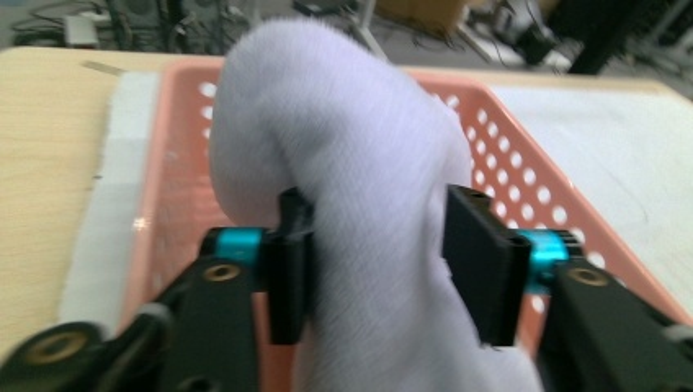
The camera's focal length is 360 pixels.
basket wall pixel - [532, 178]
towel (x, y) - [344, 139]
